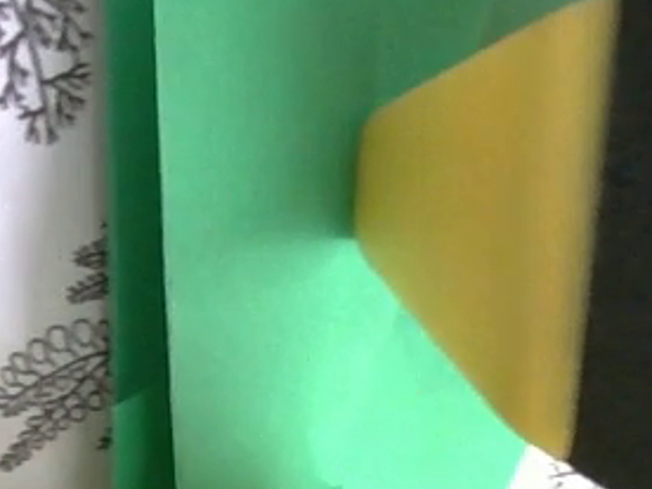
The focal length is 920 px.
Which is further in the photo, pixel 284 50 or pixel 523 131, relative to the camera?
pixel 284 50

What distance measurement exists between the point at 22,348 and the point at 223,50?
0.114 feet

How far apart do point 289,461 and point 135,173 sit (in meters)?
0.037

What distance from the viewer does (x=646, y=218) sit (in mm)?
67

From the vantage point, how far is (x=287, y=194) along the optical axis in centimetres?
9.8

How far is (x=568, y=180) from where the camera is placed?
7.0 cm

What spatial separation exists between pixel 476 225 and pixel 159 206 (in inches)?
1.27

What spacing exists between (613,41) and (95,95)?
4.7 centimetres

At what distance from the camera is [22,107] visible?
0.082m

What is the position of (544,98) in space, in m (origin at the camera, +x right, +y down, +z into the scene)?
(0.017, -0.011, 0.071)

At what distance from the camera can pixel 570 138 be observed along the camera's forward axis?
6.9 cm

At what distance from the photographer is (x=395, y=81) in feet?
0.357

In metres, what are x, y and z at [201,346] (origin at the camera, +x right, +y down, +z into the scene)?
(-0.013, 0.010, 0.093)

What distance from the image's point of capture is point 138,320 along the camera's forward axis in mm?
91

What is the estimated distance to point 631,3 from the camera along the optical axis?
6.6cm

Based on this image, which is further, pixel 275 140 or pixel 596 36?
pixel 275 140

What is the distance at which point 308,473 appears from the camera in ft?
0.347

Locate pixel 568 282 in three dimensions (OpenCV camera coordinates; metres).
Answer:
(0.019, 0.003, 0.071)

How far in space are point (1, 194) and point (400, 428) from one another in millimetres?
61

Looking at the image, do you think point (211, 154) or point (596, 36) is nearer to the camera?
point (596, 36)
